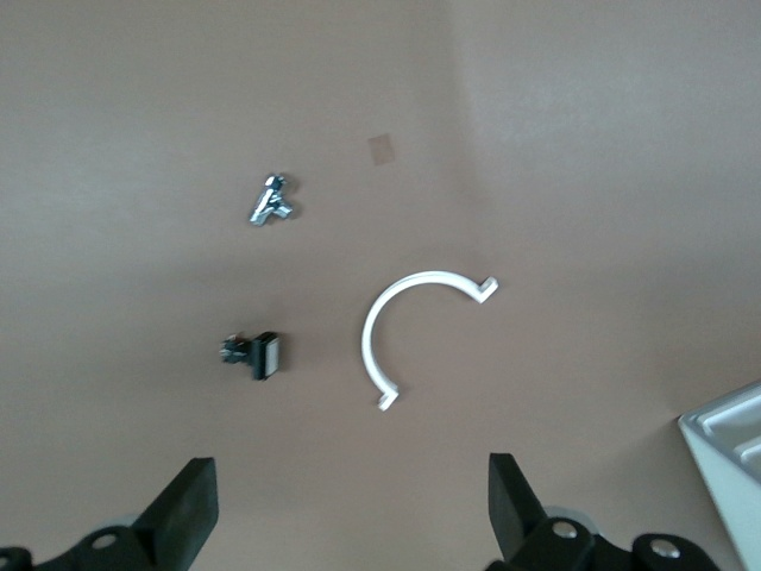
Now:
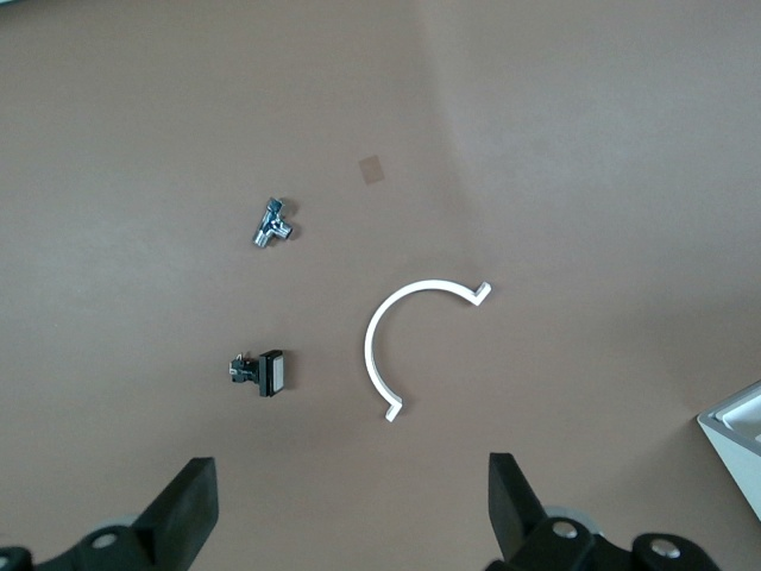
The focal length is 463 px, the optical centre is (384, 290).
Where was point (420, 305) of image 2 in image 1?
[422, 296]
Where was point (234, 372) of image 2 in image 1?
[226, 354]
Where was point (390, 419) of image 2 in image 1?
[383, 408]
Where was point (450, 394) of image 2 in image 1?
[445, 385]
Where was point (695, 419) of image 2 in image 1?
[676, 419]
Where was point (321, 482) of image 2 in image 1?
[310, 462]
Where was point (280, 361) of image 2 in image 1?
[274, 345]
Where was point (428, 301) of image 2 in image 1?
[431, 293]
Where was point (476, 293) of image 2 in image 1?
[481, 288]
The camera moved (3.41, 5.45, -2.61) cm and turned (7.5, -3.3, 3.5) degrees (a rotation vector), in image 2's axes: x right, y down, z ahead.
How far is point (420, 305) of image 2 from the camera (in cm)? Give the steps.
In image 1: (422, 296)
Lens distortion: small
Without the rotation = (422, 296) rotated by (-7.5, 3.3, -3.5) degrees = (452, 354)
Disparity in y = 354 - 305 = 49 px
Pixels from centre = 354 - 290 = 64 px
Depth = (focal length * move down - pixels from centre * move ahead) / disparity = (463 * 5.45 - 64 * (-2.61)) / 49 = (2523.35 - (-167.04)) / 49 = 2690.39 / 49 = 54.9 cm
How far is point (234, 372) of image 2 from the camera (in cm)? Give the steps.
In image 1: (226, 354)
Lens distortion: small
Without the rotation = (226, 354) rotated by (-7.5, 3.3, -3.5) degrees = (257, 424)
Disparity in y = 424 - 372 = 52 px
Pixels from centre = 424 - 290 = 134 px
Depth = (focal length * move down - pixels from centre * move ahead) / disparity = (463 * 5.45 - 134 * (-2.61)) / 52 = (2523.35 - (-349.74)) / 52 = 2873.09 / 52 = 55.3 cm
